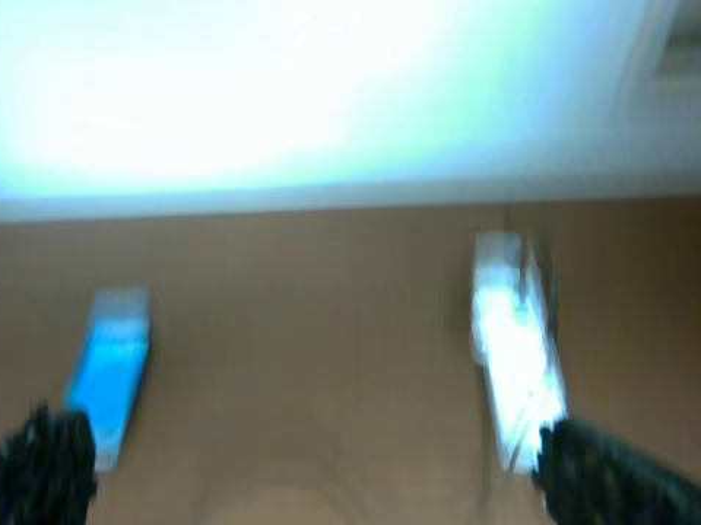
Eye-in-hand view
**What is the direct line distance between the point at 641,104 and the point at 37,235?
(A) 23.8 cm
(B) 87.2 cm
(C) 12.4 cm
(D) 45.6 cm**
B

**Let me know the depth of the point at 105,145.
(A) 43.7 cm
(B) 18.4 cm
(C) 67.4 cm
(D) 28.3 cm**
C

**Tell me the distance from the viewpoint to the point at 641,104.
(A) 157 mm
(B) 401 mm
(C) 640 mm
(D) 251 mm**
C

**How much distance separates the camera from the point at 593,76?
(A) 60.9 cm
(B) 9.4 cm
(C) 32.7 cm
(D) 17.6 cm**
A

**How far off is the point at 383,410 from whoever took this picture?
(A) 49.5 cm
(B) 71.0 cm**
A

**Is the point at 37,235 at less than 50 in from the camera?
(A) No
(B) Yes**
B

